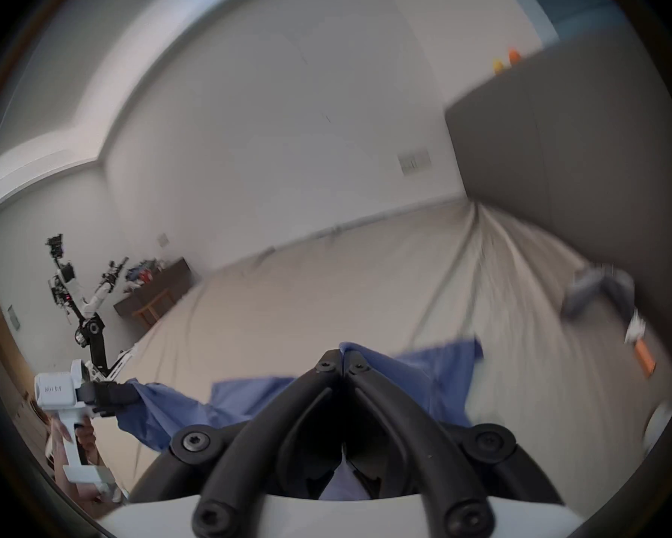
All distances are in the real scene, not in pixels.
The Euclidean distance from the point at (254, 134) to the point at (264, 277) measures 89 centimetres.
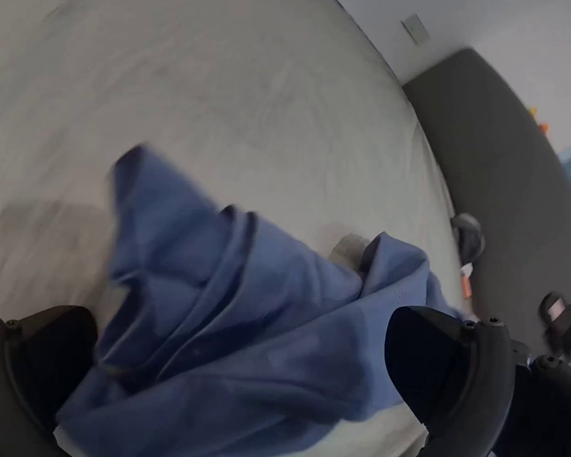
The Euclidean distance from the point at (120, 298) to the point at (50, 76) measures 11 centimetres.
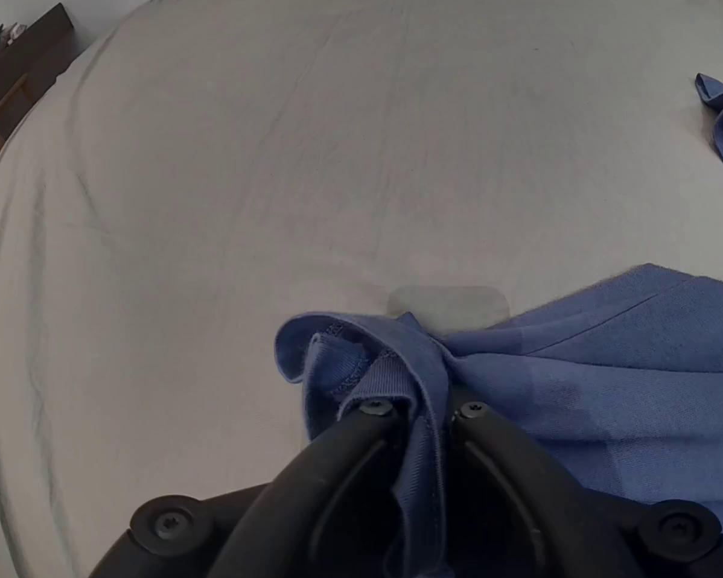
The Euclidean distance from the point at (576, 236) to the point at (338, 382) measures 11 centimetres.
